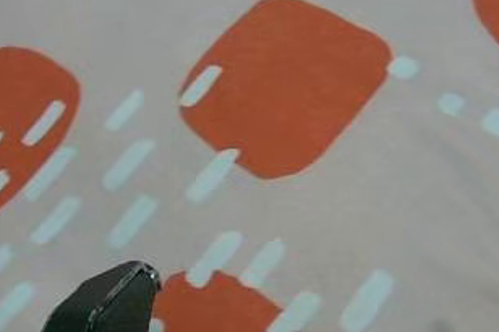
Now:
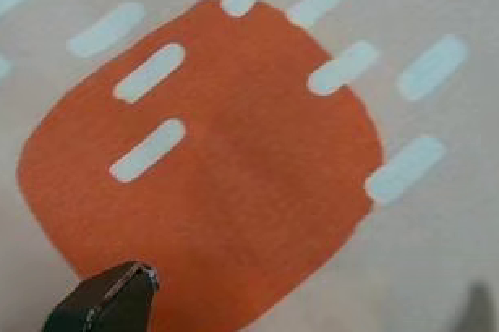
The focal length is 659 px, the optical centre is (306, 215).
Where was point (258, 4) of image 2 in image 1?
[214, 272]
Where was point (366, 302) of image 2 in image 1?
out of view
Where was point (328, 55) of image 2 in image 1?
[278, 308]
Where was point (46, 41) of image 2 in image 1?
out of view
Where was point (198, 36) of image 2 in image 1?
[170, 309]
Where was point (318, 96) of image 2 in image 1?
out of view
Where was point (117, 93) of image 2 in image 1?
out of view
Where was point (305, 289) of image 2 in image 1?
out of view
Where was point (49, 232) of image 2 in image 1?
out of view
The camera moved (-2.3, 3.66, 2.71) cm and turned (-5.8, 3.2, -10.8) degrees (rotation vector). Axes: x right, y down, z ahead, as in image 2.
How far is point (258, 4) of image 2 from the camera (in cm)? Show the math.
Same point in image 1: (214, 272)
Lens distortion: small
Corrected for the turn = (214, 272) rotated by (5.8, -3.2, 10.8) degrees = (174, 184)
Shift in y = 184 − 4 = 180 px
Pixels from centre = 184 − 215 = -31 px
Depth = (focal length × move down − pixels from centre × move ahead) ÷ shift = (659 × 3.66 − (-31) × 2.71) ÷ 180 = (2411.94 − (-84.01)) ÷ 180 = 2495.95 ÷ 180 = 13.9 cm
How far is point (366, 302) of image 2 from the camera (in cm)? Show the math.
Same point in image 1: out of view, so can't triangulate
Estimated depth ≈ 12.8 cm
